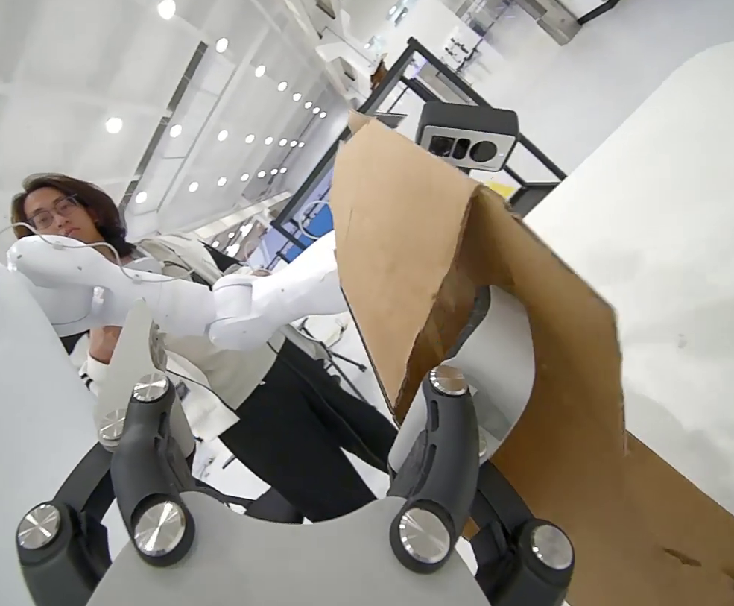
<question>Taking the point at (554,565) as the reference, how far behind it is the point at (183,91) in depth? No need to be exact.</question>
<answer>about 355 cm</answer>
<question>Is the point at (485,382) or is the point at (675,181) the farther one from the camera?</question>
<answer>the point at (675,181)</answer>
<question>Depth reading at the point at (645,117)? No need to be exact.</question>
<answer>about 53 cm</answer>
<question>Estimate the distance from the camera to the point at (494,378). No need to be exact.</question>
<answer>about 9 cm</answer>
<question>The point at (554,565) and the point at (291,62): distance? No need to be exact.</question>
<answer>about 605 cm</answer>
<question>Say the depth of the point at (291,62). No need to be exact.</question>
<answer>about 489 cm</answer>
